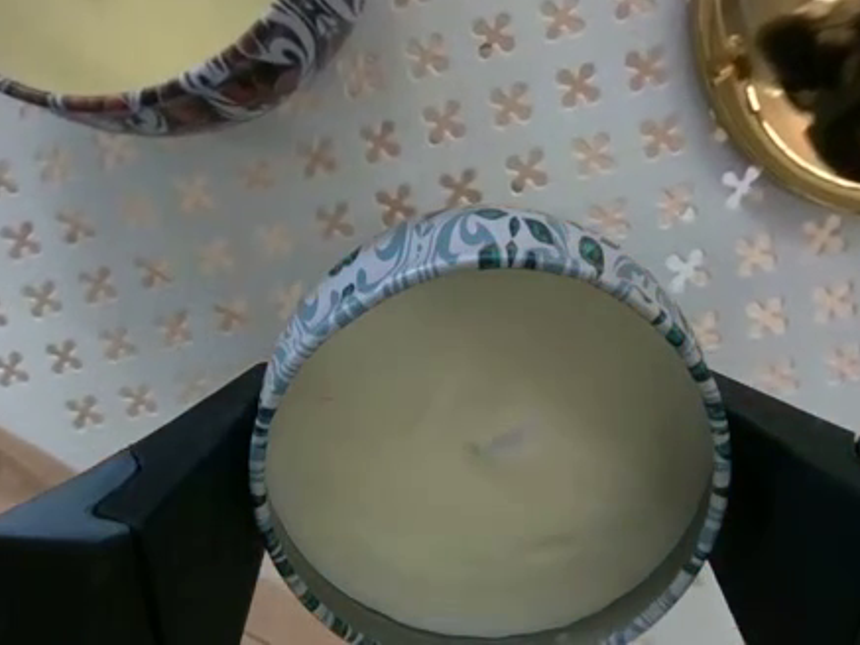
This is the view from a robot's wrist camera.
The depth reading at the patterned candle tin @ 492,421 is 9 centimetres.
